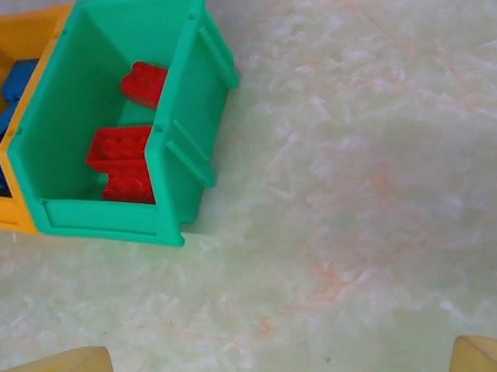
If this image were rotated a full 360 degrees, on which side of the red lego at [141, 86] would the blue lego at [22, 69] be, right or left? left
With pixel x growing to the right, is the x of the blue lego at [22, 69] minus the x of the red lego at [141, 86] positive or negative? negative
